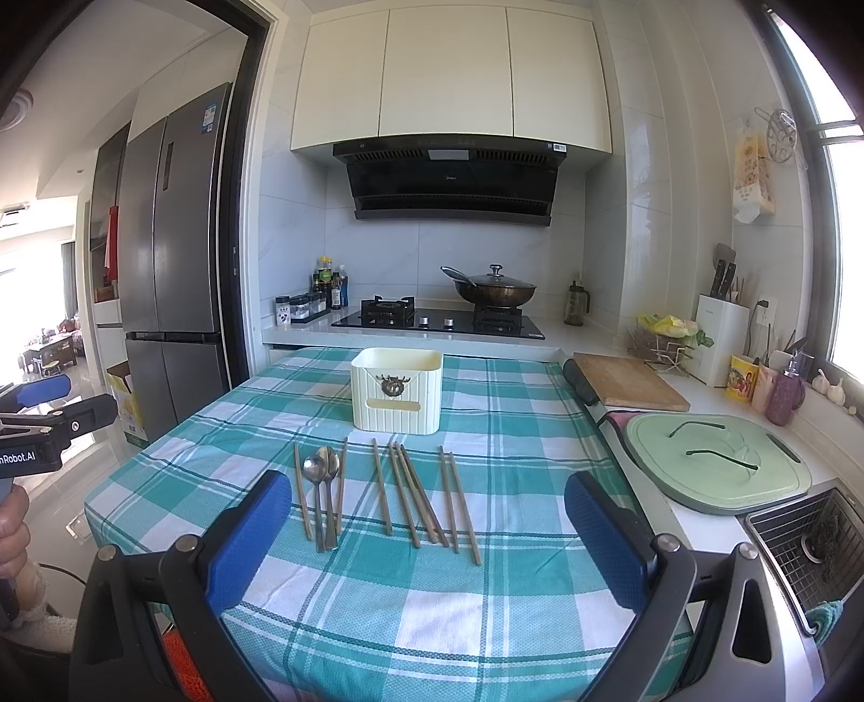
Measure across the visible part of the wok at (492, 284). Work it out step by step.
Actual span ≈ 30.0 cm
Edge pixels: (454, 282), (535, 288)
Apparent span = √((535 - 454)² + (288 - 282)²) = 81 px
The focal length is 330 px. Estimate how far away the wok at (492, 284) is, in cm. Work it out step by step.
Distance from the camera = focal length · actual span / apparent span = 330 · 30.0 / 81 = 122.2 cm
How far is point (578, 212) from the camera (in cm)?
131.1
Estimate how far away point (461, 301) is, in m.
1.544
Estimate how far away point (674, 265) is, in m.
0.858
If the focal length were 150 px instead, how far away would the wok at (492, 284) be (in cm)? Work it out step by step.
Distance from the camera = focal length · actual span / apparent span = 150 · 30.0 / 81 = 55.6 cm
